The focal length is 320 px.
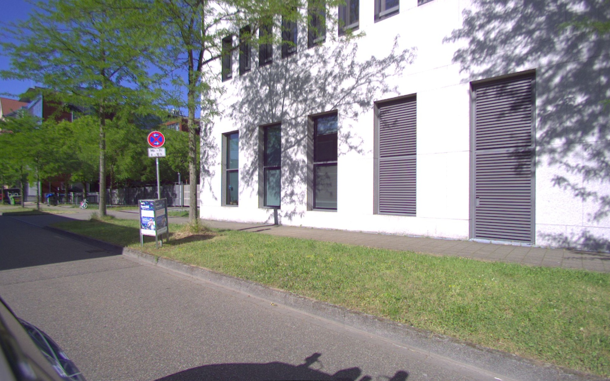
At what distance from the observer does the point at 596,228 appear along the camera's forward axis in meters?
7.13

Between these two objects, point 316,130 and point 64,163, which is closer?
point 316,130

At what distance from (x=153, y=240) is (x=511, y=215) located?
1023cm

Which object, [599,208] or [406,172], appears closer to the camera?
[599,208]

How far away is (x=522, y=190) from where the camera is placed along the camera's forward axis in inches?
326

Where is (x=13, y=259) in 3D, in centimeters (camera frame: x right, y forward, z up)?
(-705, 779, -168)

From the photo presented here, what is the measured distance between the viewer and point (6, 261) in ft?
25.0

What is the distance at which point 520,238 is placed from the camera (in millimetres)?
8245

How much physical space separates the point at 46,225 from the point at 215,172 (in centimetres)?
941

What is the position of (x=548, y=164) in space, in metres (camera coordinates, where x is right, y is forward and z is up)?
(6.01, 7.67, 0.59)

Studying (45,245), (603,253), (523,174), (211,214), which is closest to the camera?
(603,253)

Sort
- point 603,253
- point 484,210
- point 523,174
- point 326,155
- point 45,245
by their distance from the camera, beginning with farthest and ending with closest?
point 326,155 → point 45,245 → point 484,210 → point 523,174 → point 603,253

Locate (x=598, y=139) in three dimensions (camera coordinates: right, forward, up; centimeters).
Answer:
(671, 712, 109)

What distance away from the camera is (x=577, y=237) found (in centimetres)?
732

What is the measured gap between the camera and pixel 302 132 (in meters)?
12.9

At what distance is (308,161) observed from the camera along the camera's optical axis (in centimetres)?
1291

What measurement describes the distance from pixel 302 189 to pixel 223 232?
3.58 m

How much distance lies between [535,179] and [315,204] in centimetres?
747

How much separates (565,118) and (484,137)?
180 cm

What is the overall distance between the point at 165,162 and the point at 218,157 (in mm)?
18794

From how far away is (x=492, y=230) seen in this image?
8712mm

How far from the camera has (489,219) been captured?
8738 mm

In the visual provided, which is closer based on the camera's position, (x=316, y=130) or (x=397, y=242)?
(x=397, y=242)
